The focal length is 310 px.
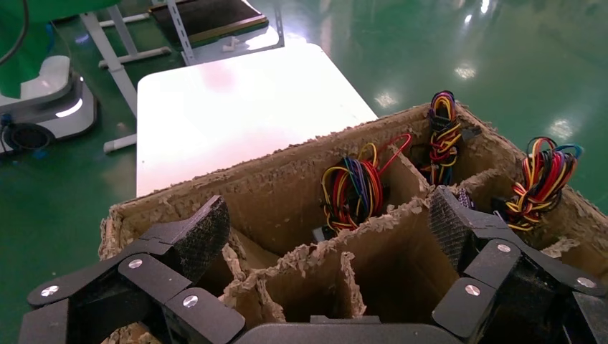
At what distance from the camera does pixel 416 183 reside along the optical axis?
1.074ft

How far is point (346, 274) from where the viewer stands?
0.27m

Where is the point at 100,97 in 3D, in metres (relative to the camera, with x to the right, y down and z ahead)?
(-1.363, -0.514, 2.050)

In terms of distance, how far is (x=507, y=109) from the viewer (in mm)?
1833

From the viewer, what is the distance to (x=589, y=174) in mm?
1493

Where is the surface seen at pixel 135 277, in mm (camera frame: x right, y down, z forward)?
(-47, 28, 86)

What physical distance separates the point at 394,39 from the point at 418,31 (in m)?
0.23

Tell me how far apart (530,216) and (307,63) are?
2.603 ft

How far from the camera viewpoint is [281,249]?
0.43m

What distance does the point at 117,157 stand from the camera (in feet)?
5.44

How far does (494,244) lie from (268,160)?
24.6cm

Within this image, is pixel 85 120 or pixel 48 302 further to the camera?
pixel 85 120

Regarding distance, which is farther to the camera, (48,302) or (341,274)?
(341,274)

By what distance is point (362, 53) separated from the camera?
2317 millimetres

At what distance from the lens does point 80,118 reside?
1.72 metres

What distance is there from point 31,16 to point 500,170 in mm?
1502

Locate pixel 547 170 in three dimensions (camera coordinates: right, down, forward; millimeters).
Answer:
(207, -5, 266)

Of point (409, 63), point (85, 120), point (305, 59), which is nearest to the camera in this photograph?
point (305, 59)

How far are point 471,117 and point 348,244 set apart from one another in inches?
8.19

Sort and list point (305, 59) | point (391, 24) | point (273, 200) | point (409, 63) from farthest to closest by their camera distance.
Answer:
point (391, 24) > point (409, 63) > point (305, 59) > point (273, 200)

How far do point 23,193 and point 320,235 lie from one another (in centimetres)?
182.6

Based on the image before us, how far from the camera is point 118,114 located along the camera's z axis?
1917 millimetres

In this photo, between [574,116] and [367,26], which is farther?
[367,26]
